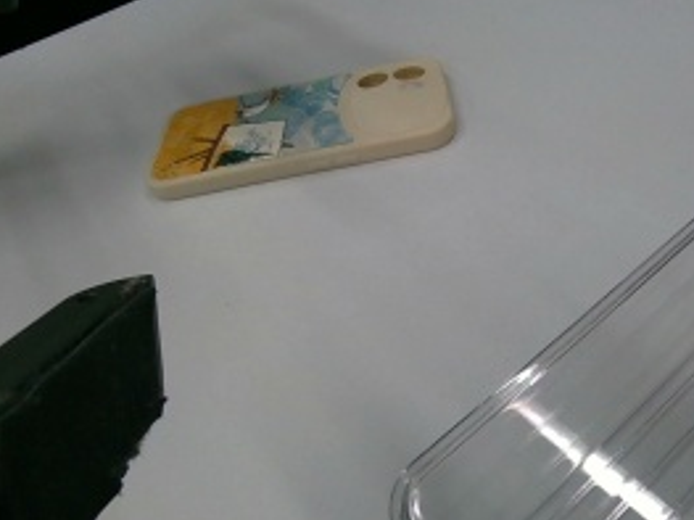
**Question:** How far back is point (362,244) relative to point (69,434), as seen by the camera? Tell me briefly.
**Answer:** 7.4 inches.

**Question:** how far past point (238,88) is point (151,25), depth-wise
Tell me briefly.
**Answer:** 4.8 inches, approximately.

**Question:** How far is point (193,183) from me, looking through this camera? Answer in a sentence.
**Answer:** It's roughly 12.1 inches from the lens.

